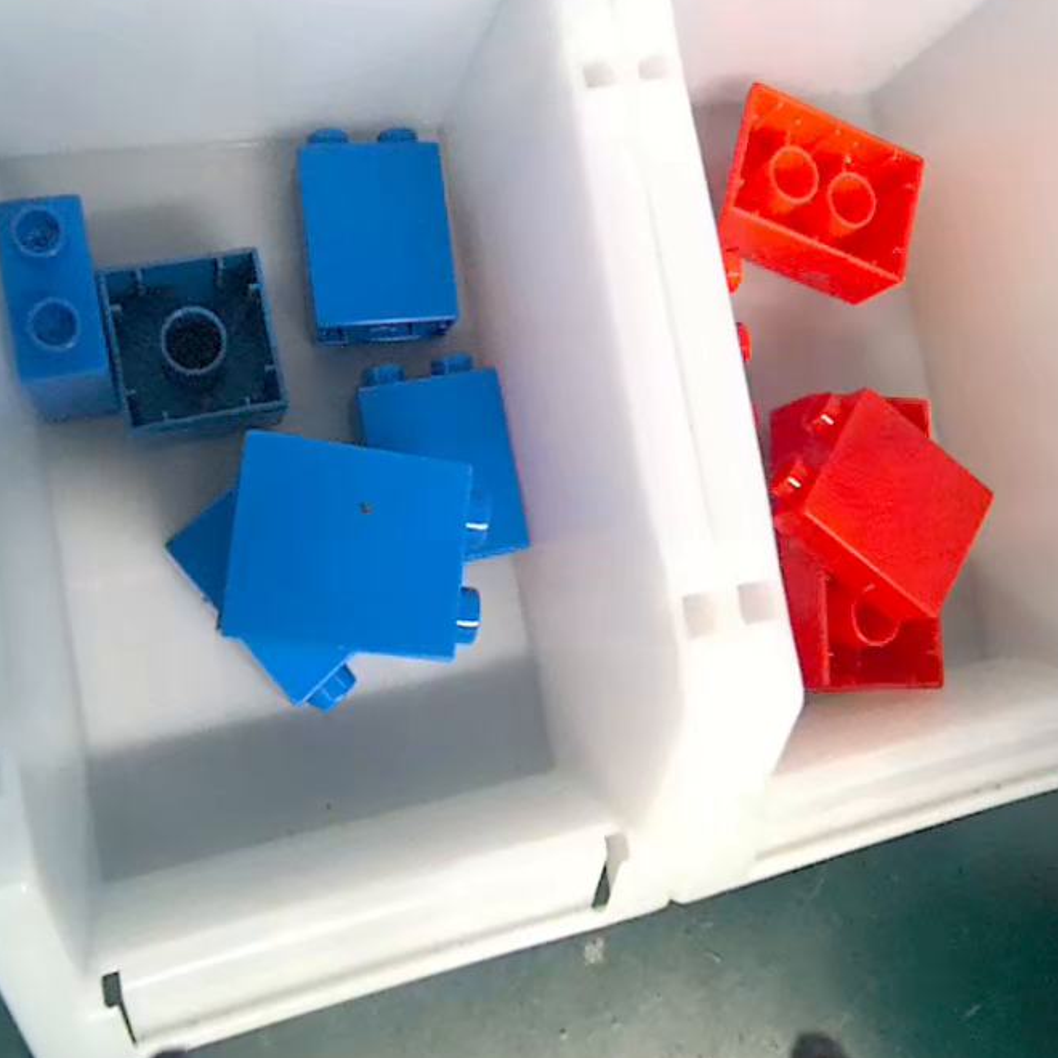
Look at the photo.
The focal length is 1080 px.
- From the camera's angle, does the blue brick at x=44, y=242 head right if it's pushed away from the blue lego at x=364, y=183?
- No
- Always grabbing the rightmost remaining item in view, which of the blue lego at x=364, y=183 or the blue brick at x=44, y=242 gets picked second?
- The blue brick
